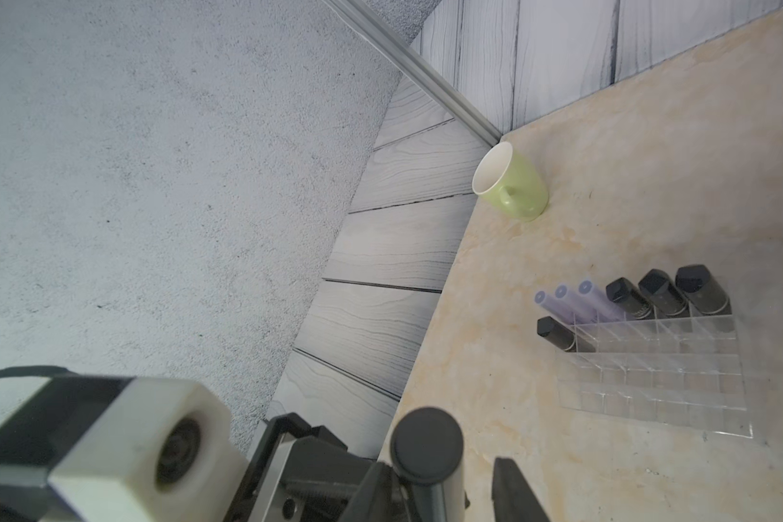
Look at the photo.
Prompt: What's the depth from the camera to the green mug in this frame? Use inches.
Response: 17.6

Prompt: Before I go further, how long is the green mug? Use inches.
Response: 4.8

